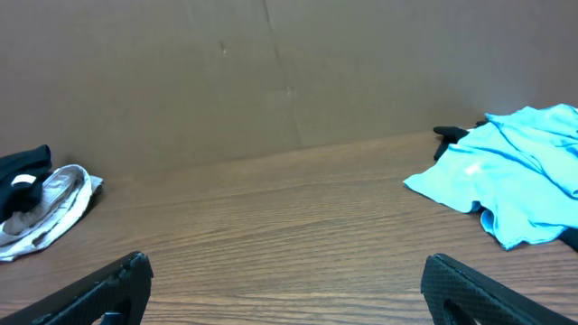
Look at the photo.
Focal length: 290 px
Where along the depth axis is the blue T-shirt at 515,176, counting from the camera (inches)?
14.5 inches
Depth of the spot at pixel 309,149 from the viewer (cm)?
63.6 centimeters
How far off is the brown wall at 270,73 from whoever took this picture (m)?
0.572 meters
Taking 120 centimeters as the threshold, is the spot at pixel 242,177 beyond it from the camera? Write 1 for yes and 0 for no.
0
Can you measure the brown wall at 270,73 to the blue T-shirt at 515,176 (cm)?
42.5 centimeters
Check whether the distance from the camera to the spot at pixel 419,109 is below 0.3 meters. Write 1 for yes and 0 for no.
0
